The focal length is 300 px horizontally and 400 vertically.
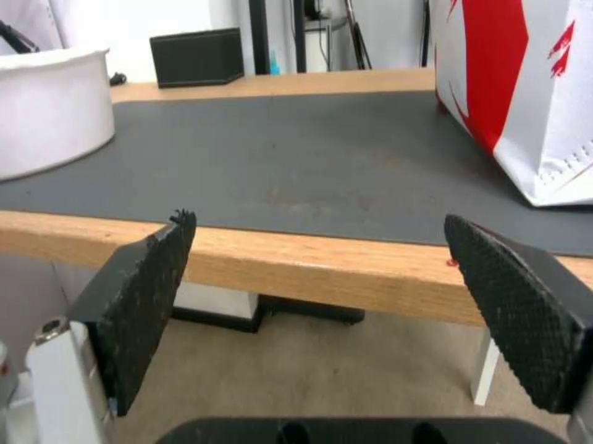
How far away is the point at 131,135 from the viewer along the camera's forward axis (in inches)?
19.07

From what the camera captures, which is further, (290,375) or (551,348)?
(290,375)

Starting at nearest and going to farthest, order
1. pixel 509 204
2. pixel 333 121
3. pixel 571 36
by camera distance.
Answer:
pixel 571 36 → pixel 509 204 → pixel 333 121

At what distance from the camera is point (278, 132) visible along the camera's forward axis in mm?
433

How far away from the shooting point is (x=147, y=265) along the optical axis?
0.091m

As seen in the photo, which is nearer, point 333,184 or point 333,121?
point 333,184

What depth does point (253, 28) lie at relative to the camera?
3.130 feet

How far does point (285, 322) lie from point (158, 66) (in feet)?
2.859

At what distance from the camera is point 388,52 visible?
274.1cm

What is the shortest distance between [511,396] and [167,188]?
1188 millimetres

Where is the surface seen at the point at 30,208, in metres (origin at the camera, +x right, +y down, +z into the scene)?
(-0.290, -0.011, 0.325)

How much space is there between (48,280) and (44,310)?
0.315 feet

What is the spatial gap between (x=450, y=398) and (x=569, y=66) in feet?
3.396

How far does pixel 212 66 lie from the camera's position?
2.441 feet

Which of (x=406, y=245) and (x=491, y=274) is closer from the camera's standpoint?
(x=491, y=274)

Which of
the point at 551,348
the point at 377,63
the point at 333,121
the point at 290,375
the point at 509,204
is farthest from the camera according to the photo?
the point at 377,63

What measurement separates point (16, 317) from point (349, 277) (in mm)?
1461

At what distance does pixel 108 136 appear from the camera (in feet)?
1.446

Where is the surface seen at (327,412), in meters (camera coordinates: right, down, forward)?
(0.100, 0.475, 0.994)

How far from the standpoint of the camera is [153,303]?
0.094m

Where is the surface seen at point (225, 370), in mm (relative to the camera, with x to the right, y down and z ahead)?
(-275, 426, 1144)

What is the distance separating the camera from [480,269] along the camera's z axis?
0.102 m

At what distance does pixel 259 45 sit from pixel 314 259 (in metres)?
0.885
